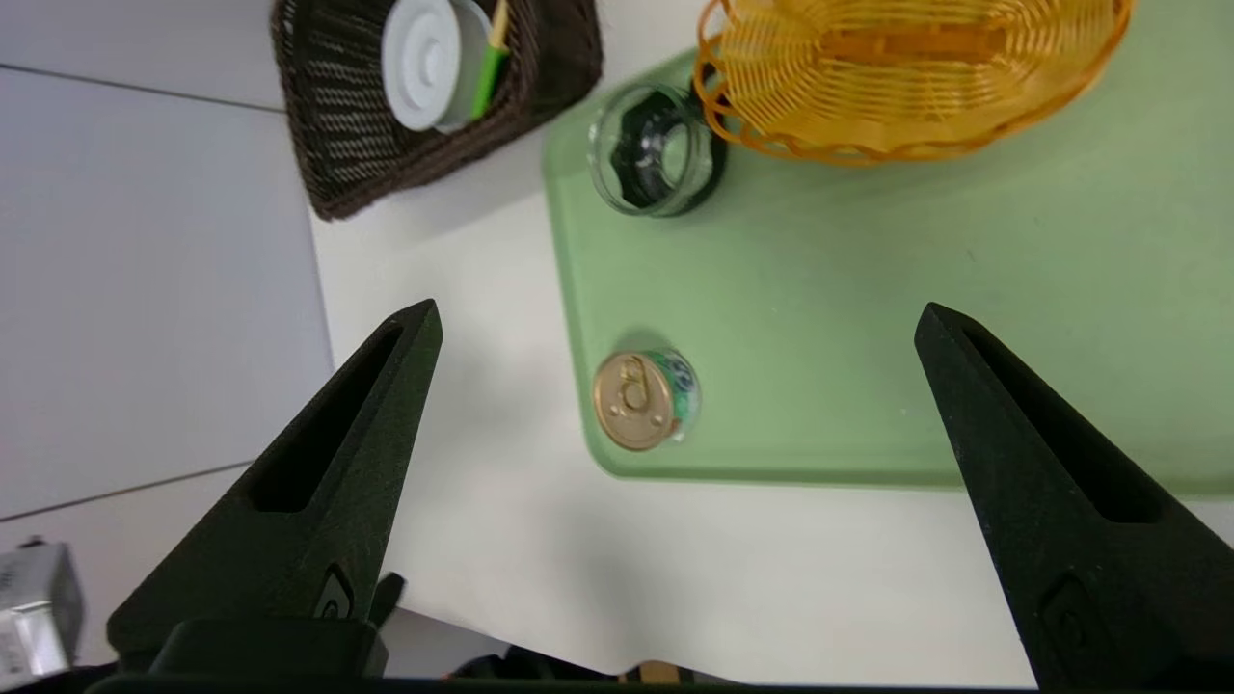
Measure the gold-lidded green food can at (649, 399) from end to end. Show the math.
Actual span ≈ 7.2 cm
Edges: (593, 404), (699, 396)
Apparent span = √((699 − 593)² + (404 − 396)²) = 106 px
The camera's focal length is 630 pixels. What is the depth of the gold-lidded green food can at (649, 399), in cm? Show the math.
Distance from the camera = focal length × actual span ÷ apparent span = 630 × 7.2 ÷ 106 = 42.8 cm
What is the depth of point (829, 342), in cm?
35.1
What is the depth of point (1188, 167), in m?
0.25
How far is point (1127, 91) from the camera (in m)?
0.26
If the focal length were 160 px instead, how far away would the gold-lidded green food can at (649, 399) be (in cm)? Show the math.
Distance from the camera = focal length × actual span ÷ apparent span = 160 × 7.2 ÷ 106 = 10.9 cm
